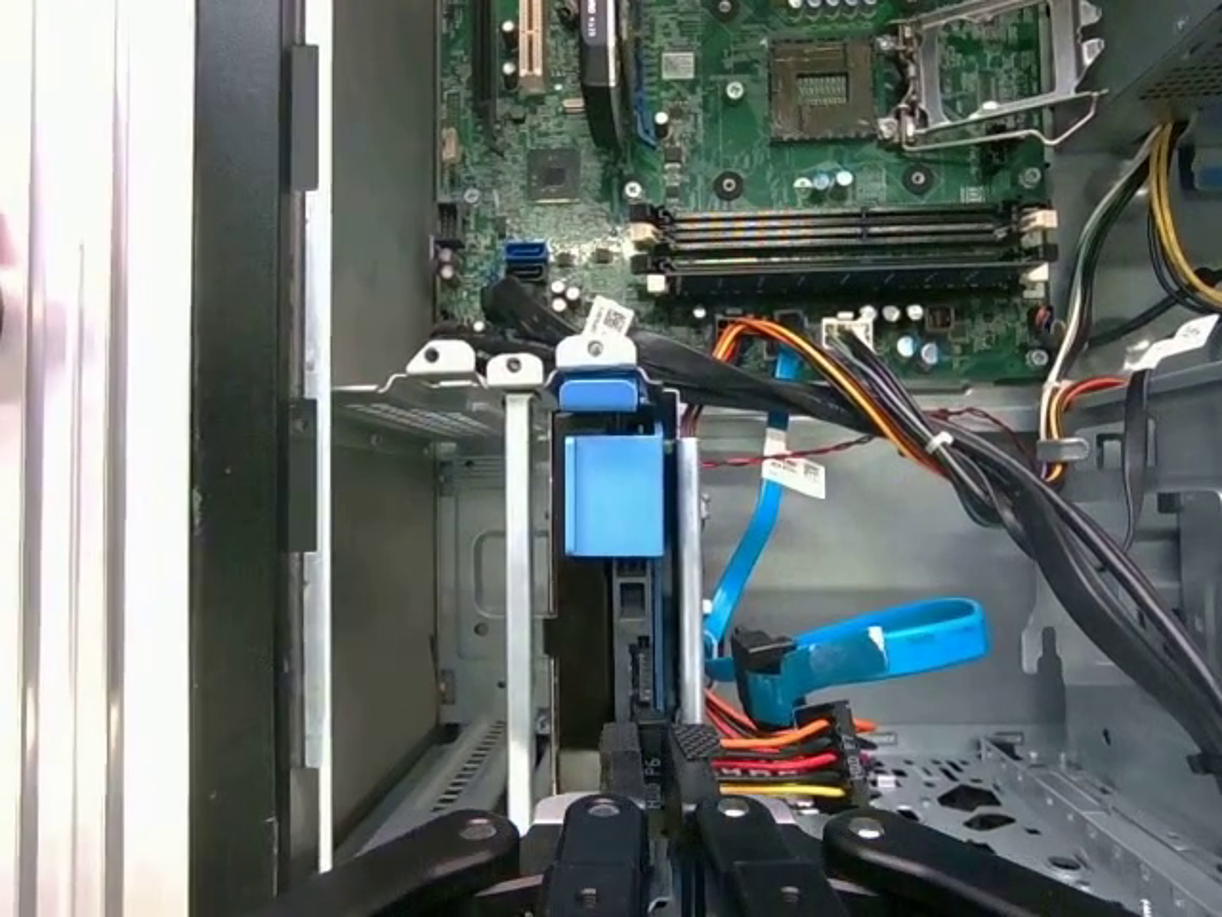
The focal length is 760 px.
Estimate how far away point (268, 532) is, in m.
0.151
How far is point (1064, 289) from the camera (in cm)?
29.9
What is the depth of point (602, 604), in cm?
16.7
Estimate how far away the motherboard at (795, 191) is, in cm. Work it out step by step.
Physical size ≈ 24.2 cm
Endpoints: (440, 191), (1045, 191)
Size in the image = 1045 − 440 = 605 px
Distance from the camera = focal length × physical size ÷ size in the image = 760 × 24.2 ÷ 605 = 30.4 cm
